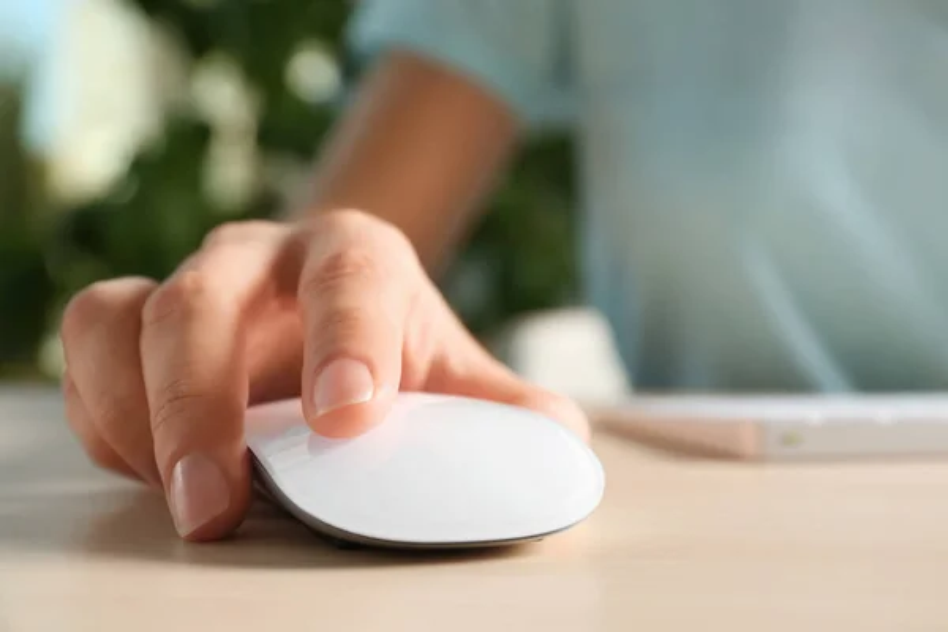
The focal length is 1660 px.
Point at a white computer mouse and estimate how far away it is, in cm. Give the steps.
Pixel: (427, 473)
Endpoints: (256, 466), (604, 482)
Span in the image = √((604 - 256)² + (482 - 466)²) = 348 px
Physical span ≈ 6.8 cm
Depth = focal length × physical span / span in the image = 1660 × 6.8 / 348 = 32.4 cm
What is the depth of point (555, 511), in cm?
32.2
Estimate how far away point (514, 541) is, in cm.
31.9
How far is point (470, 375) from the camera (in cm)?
39.2
